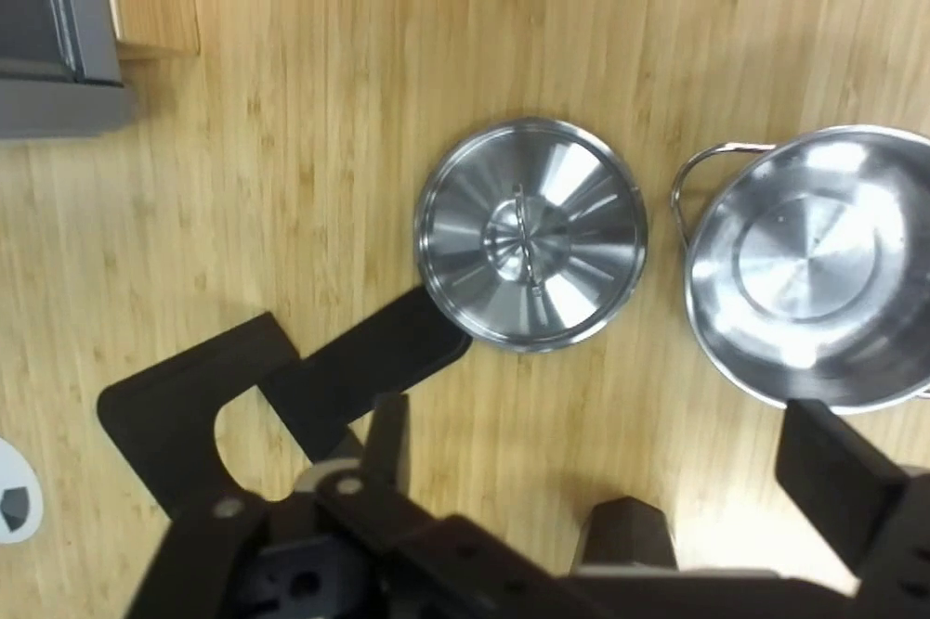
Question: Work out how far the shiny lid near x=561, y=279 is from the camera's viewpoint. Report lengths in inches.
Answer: 14.2 inches

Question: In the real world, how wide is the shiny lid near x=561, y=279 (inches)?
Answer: 4.8 inches

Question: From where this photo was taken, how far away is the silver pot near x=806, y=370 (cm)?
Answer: 31.9 centimetres

